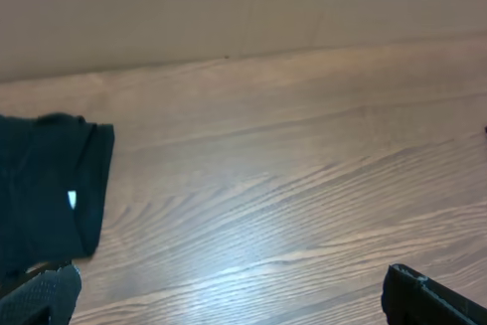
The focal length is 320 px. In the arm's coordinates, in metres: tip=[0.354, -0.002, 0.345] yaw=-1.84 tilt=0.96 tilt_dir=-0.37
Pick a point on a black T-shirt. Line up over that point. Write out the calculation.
Black T-shirt: at (12, 197)
Where the gripper would land: (189, 320)
Offset right in the picture ≈ -0.232 m
Offset up in the picture ≈ 0.133 m
Picture right, in the arm's axes = (cos(yaw), sin(yaw)) = (cos(-1.84), sin(-1.84)) = (-0.266, -0.964)
Picture up, in the arm's axes = (-sin(yaw), cos(yaw)) = (0.964, -0.266)
Move = offset right × picture right + offset up × picture up = -0.232 × (-0.266, -0.964) + 0.133 × (0.964, -0.266) = (0.190, 0.188) m
Goal = tip + move = (0.354, -0.002) + (0.190, 0.188) = (0.544, 0.186) m
Distance to move = √(0.190² + 0.188²) = 0.267 m
Already lined up (within 0.02 m)? 0.267 ≥ 0.02, so no
